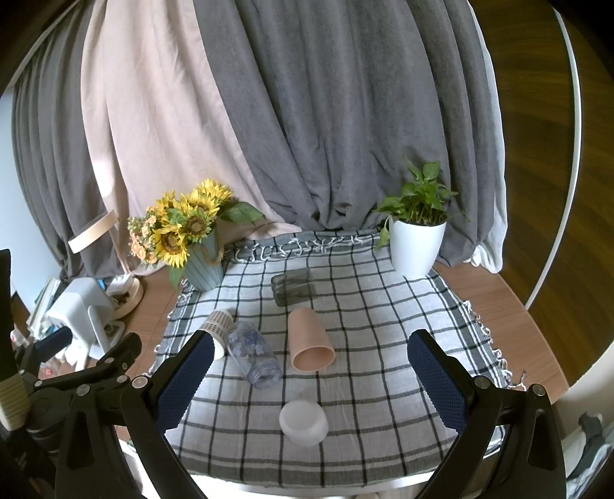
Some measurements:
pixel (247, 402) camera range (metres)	0.344
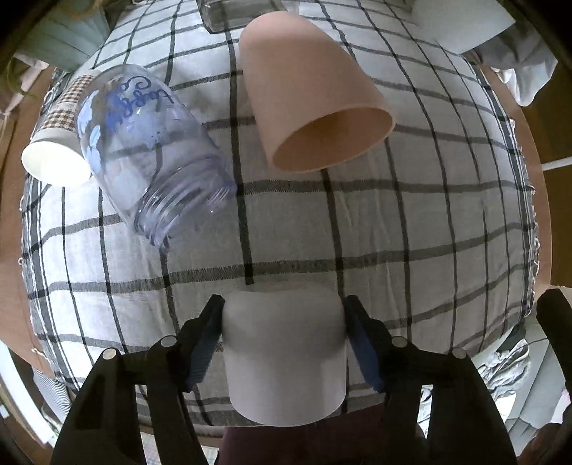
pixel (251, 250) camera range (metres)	0.141
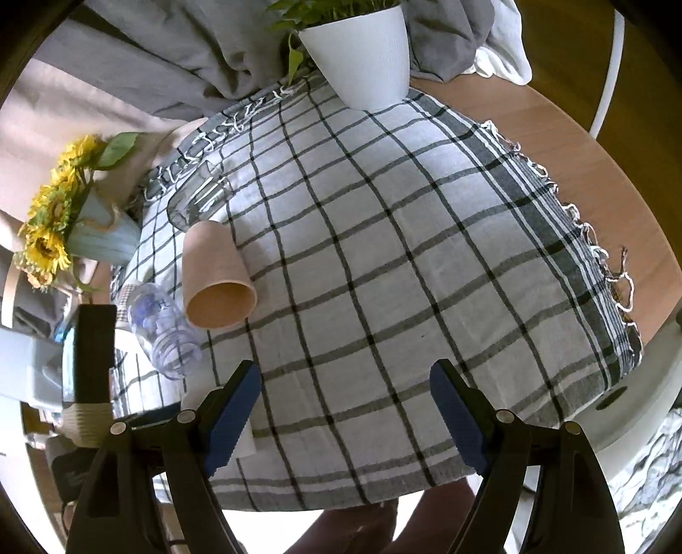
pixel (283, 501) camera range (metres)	0.187
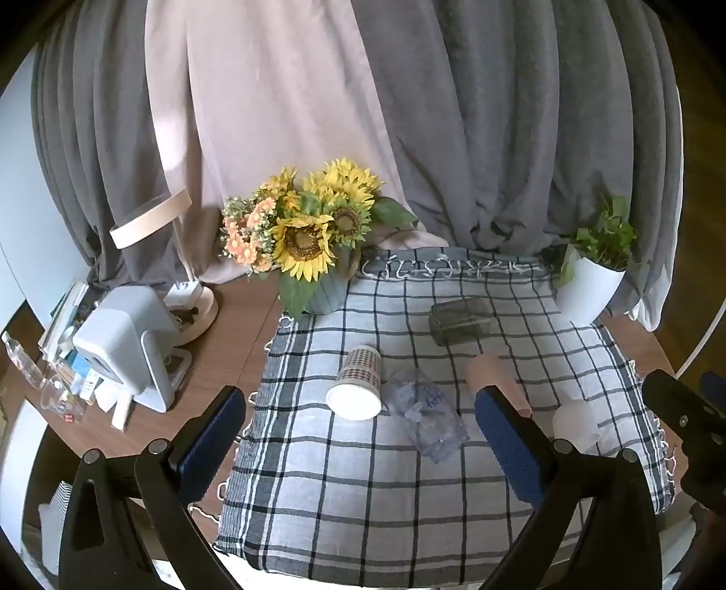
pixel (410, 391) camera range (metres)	0.326
